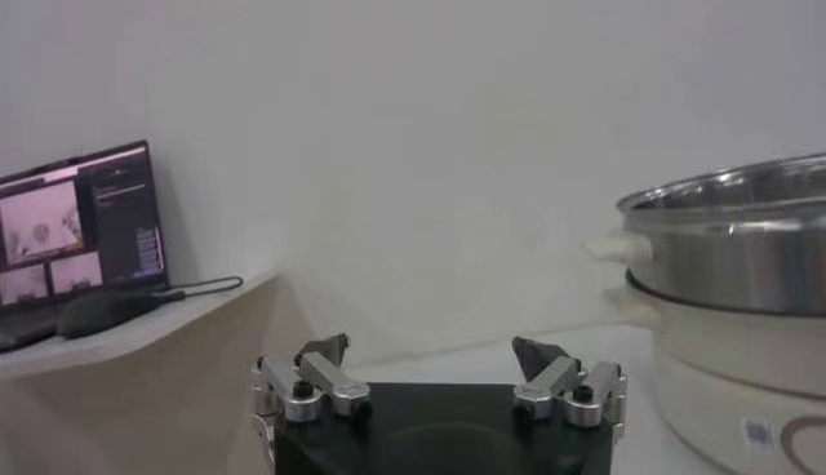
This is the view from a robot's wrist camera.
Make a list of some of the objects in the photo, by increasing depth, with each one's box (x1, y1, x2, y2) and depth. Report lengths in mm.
electric steamer pot: [586, 155, 826, 398]; 291 mm
black computer mouse: [57, 290, 172, 339]; 468 mm
black laptop: [0, 141, 168, 352]; 730 mm

